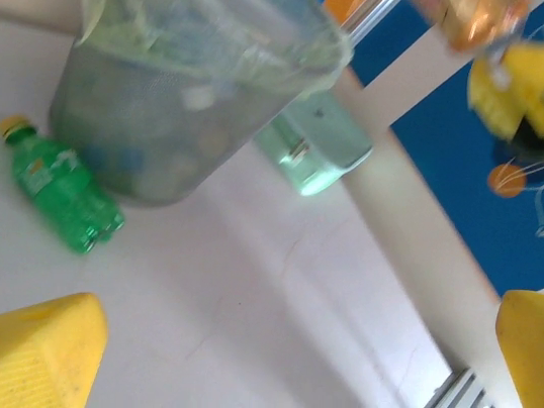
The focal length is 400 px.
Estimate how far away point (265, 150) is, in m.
0.729
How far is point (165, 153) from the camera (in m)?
0.423
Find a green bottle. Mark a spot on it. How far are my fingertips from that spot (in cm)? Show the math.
Where the fingertips would meet: pixel (300, 312), depth ≈ 9.4 cm
Green bottle: pixel (49, 171), depth ≈ 38.6 cm
Ahead = object depth − fingertip depth = 38.6 − 9.4 = 29.2 cm
Right of the fingertips ≈ -24.1 cm
Down from the fingertips ≈ -2.9 cm
Total distance = √(ahead² + right² + down²) = √(29.2² + (-24.1)² + (-2.9)²) = 38.0 cm
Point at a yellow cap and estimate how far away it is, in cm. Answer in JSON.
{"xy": [15, 122], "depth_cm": 41.0}
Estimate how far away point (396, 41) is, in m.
0.864
